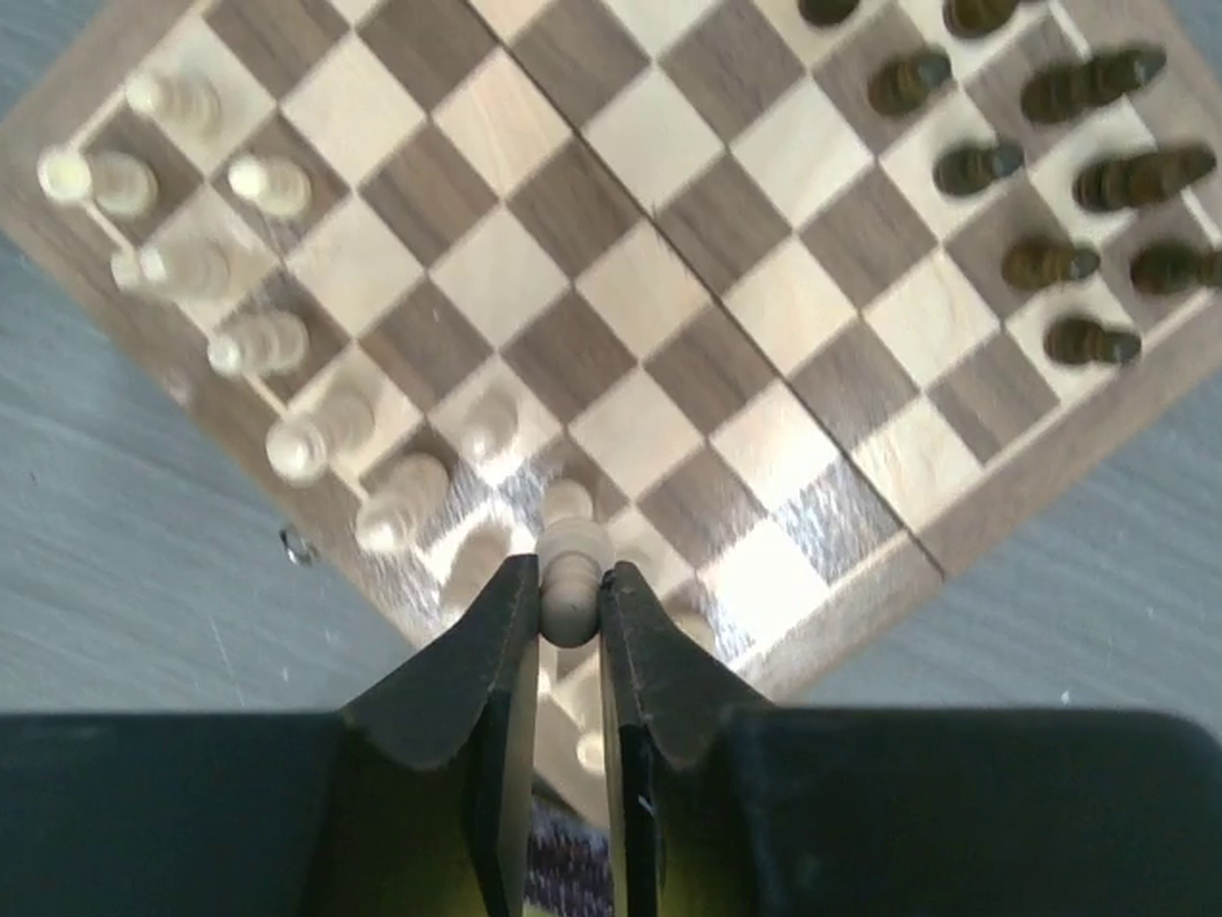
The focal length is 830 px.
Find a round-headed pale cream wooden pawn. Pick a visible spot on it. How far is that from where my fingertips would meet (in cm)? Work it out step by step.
Where the fingertips would meet: at (566, 571), depth: about 14.9 cm
Round-headed pale cream wooden pawn: at (110, 181), depth: about 22.1 cm
Forward = object depth - fingertip depth = 22.1 - 14.9 = 7.2 cm
Right of the fingertips: about -12.4 cm
Down from the fingertips: about -9.6 cm
Straight-line distance = sqrt(forward^2 + right^2 + down^2) = sqrt(7.2^2 + (-12.4)^2 + (-9.6)^2) = 17.3 cm
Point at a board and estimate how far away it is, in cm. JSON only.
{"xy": [630, 235], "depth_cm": 23.8}
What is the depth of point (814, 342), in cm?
24.4
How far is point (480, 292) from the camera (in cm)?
24.3
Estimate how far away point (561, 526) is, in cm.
15.9
